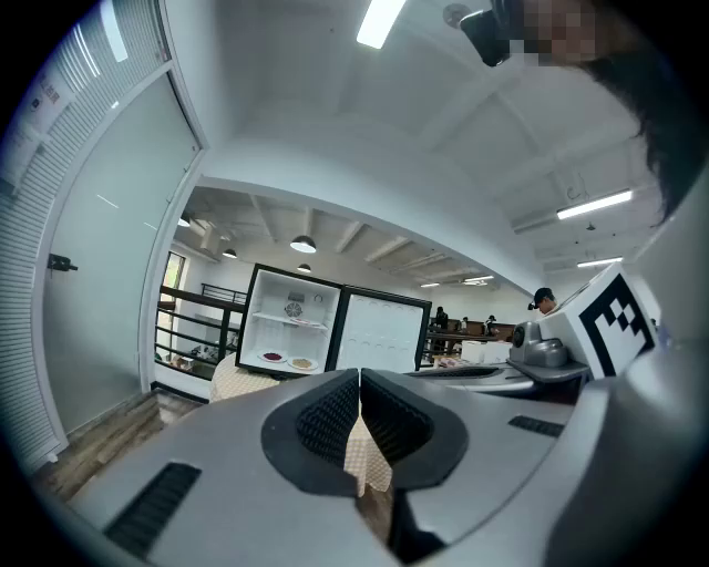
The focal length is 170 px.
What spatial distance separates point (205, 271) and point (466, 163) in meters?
7.160

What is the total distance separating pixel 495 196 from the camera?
102.43 inches

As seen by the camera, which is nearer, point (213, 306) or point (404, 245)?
point (213, 306)

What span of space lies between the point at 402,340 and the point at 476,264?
99.35 inches

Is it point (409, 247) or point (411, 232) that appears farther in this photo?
point (409, 247)

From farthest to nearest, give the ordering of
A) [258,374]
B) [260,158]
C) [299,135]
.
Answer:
[299,135] → [260,158] → [258,374]

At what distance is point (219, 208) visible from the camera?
11.795ft

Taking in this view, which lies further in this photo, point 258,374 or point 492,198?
point 492,198

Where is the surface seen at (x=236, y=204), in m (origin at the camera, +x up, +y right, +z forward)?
(2.010, -3.039, 3.494)

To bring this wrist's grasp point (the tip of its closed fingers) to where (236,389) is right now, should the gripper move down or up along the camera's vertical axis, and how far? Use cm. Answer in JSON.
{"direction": "down", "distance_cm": 34.3}

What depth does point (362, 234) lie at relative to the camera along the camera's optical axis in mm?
4317

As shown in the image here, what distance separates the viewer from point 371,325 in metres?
0.719

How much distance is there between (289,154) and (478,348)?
9.572 ft

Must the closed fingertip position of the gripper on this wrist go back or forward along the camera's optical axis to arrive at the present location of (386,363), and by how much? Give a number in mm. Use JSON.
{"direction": "forward", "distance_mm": 584}

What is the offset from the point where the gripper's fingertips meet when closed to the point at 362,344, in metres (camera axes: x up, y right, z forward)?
(-0.217, 0.021, 0.595)

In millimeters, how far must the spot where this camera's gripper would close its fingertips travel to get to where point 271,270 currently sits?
688

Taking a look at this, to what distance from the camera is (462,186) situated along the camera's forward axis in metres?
2.402

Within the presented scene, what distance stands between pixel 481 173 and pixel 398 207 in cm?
190.5

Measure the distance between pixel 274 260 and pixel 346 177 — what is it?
3.859m

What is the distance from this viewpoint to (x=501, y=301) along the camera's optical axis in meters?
4.233

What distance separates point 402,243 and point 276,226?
11.510 feet

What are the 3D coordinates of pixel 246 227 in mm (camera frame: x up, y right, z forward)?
(1635, -3214, 4267)

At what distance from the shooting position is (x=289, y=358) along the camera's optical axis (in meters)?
0.767

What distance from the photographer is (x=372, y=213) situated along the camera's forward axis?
69.80 inches

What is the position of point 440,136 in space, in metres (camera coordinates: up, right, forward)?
(2.090, 1.196, 1.779)

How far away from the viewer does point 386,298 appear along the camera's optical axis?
739 millimetres

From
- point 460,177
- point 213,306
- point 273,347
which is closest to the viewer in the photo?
point 273,347
